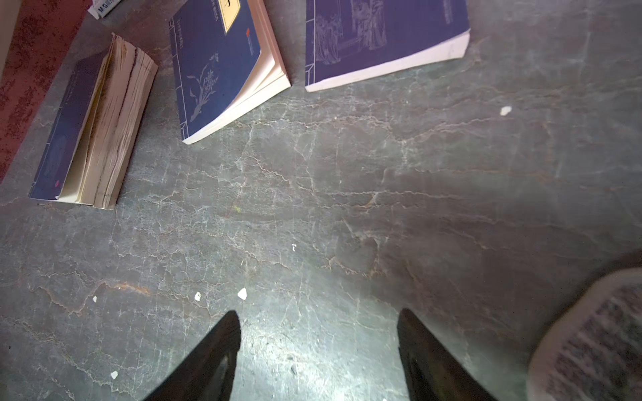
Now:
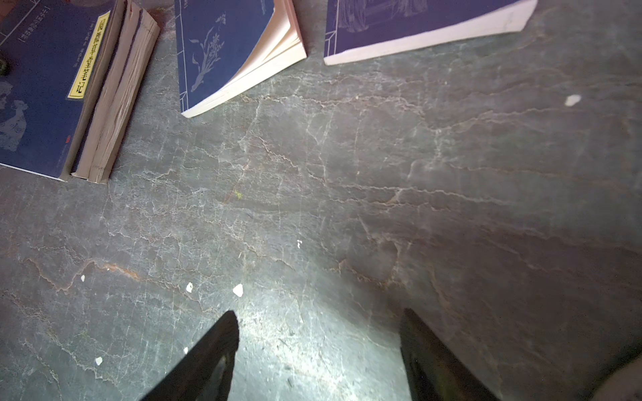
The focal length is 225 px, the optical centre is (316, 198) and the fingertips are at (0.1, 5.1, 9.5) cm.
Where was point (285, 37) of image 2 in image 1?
[271, 70]
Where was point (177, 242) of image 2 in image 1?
[183, 256]
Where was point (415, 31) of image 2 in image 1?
[379, 61]
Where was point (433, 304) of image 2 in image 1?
[409, 287]
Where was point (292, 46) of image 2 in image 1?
[278, 78]
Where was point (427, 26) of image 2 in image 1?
[388, 57]
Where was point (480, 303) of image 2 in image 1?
[446, 282]
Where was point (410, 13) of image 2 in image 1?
[373, 47]
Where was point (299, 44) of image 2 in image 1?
[284, 76]
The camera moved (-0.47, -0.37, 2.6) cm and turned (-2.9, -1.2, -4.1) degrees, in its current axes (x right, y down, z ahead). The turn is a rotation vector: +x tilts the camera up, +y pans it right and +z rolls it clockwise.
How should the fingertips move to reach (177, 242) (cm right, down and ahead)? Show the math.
In image 1: (183, 256)
Lens distortion: small, but non-square pixels can throw off triangulation
Depth ~ 20.4 cm
Right of the camera ~ -12.7 cm
Down from the camera ~ 3.7 cm
From the fingertips = (right, down, depth) - fingertips = (-12.7, 3.7, 20.4) - (0.1, 5.1, 9.5) = (-12.8, -1.4, 10.9) cm
Would the fingertips close on that exact spot? no
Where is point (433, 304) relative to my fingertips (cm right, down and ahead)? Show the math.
In image 1: (409, 287)
Lens distortion: small
Corrected for the turn = (409, 287) rotated by (2.9, 1.2, 4.1) degrees = (407, 281)
Shift in x = 407 - 433 = -26 px
Pixels from centre = 407 - 316 = 91 px
Depth = (focal length * move right - pixels from centre * move ahead) / shift = (225 * (-0.47) - 91 * 2.6) / (-26) = (-105.75 - 236.6) / (-26) = -342.35 / (-26) = 13.2 cm
Right of the camera ~ 6.8 cm
Down from the camera ~ 5.8 cm
From the fingertips = (right, down, depth) - fingertips = (6.8, 5.8, 13.2) - (0.1, 5.1, 9.5) = (6.7, 0.7, 3.7) cm
Would the fingertips close on that exact spot? no
